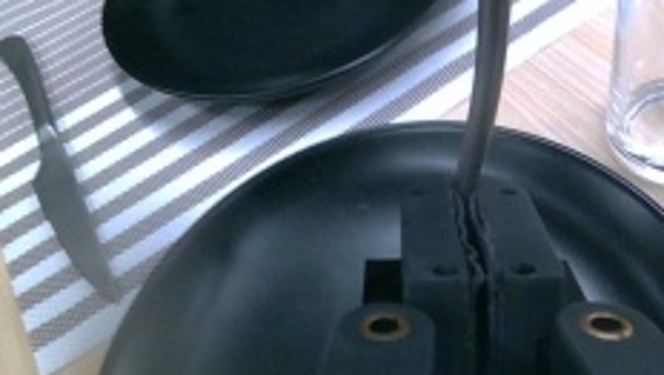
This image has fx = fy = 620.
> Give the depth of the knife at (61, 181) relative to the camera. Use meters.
0.339
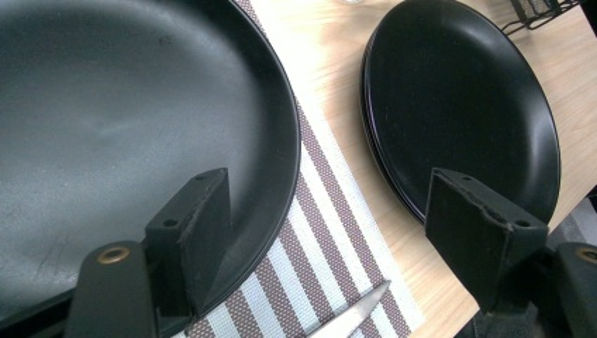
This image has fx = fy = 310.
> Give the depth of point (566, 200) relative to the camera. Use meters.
0.332
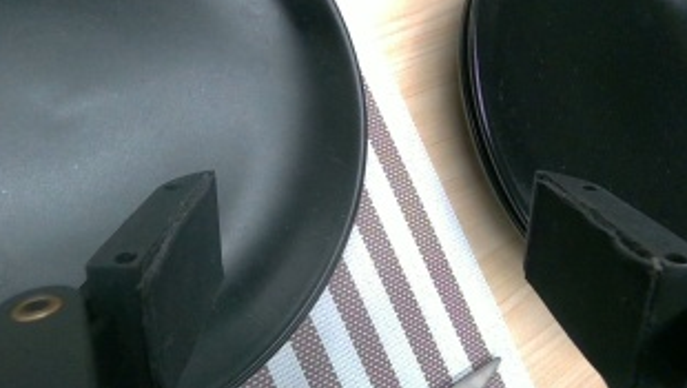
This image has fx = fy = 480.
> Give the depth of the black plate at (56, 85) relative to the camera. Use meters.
0.157
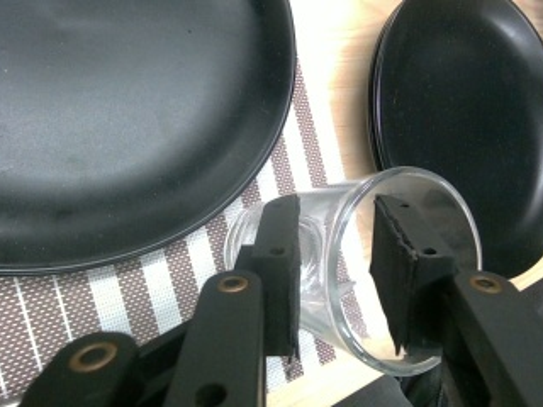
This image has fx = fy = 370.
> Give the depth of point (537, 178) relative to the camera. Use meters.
0.286
